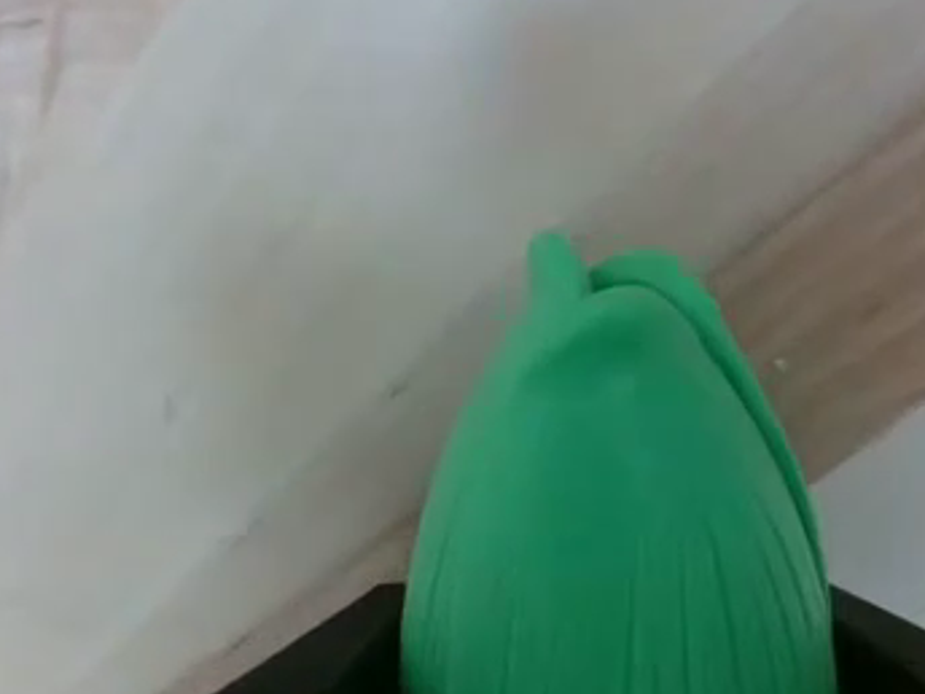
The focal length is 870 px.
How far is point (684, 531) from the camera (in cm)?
7.5
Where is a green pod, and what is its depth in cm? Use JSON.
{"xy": [622, 660], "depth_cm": 7.4}
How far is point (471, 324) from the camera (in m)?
0.102
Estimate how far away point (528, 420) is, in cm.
7.6
